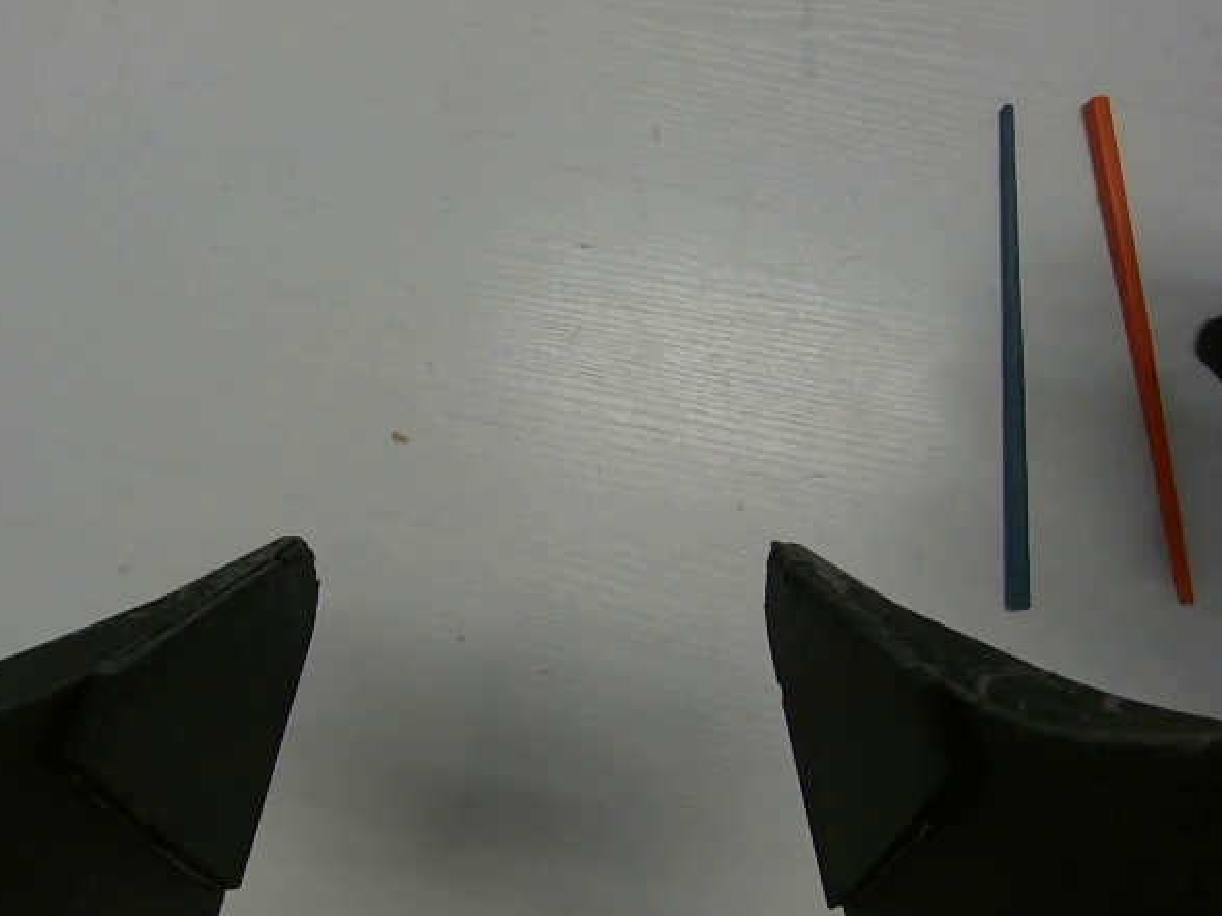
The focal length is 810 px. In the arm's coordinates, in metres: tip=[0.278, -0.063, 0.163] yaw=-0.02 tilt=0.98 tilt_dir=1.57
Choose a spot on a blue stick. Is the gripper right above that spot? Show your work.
Blue stick: pixel (1016, 387)
Going straight down, the gripper lands at: (564, 552)
Offset right in the image ≈ 0.167 m
Offset up in the image ≈ 0.060 m
Image right, in the arm's axes = (cos(yaw), sin(yaw)) = (cos(-0.02), sin(-0.02)) = (1.000, -0.020)
Image up, in the arm's axes = (-sin(yaw), cos(yaw)) = (0.020, 1.000)
Move = offset right · image right + offset up · image up = 0.167 · (1.000, -0.020) + 0.060 · (0.020, 1.000) = (0.168, 0.057) m
Target = tip + move = (0.278, -0.063) + (0.168, 0.057) = (0.446, -0.006) m
Distance to move = √(0.168² + 0.057²) = 0.177 m
Lined up (within 0.02 m)? 0.177 ≥ 0.02, so no
